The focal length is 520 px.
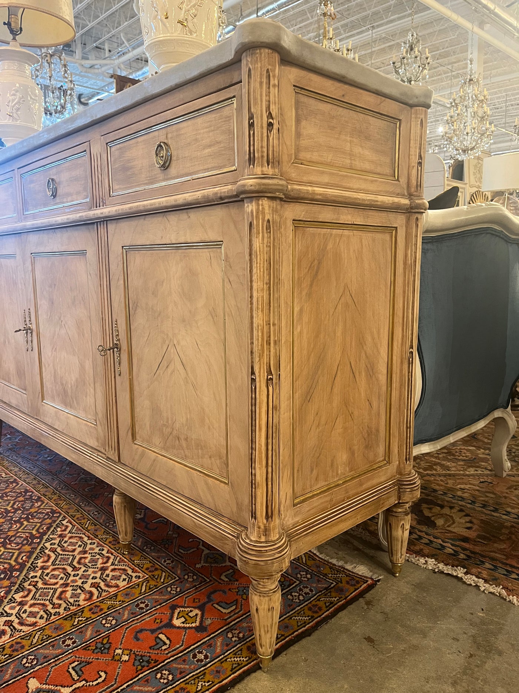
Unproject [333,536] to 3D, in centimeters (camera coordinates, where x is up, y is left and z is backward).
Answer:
(-41, -16, -112)

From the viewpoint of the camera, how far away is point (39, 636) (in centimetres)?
113

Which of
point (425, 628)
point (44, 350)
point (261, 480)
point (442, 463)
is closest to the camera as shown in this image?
point (261, 480)

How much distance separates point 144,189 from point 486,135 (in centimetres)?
625

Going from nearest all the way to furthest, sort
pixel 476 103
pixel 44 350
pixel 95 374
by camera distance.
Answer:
1. pixel 95 374
2. pixel 44 350
3. pixel 476 103

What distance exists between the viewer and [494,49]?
9.00m

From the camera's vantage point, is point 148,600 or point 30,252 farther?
point 30,252

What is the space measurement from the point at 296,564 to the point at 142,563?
16.2 inches

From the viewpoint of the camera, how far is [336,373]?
110cm

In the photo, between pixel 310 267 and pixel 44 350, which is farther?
pixel 44 350

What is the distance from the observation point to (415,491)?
129 cm

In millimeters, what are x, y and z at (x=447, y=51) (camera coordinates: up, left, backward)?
(5196, -3306, -9172)

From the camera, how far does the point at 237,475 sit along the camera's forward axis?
102 centimetres

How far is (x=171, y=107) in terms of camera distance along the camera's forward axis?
3.45ft

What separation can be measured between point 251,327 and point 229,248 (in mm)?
160

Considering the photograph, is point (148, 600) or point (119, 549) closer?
point (148, 600)

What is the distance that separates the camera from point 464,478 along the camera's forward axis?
1923 millimetres

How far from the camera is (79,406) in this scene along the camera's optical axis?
4.99ft

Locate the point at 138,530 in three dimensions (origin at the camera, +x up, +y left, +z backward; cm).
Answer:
(-56, 37, -158)

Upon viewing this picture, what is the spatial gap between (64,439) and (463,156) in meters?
6.13

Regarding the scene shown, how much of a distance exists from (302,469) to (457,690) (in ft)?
1.59

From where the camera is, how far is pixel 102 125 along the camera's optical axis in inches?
49.8

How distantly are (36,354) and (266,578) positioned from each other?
1133 millimetres
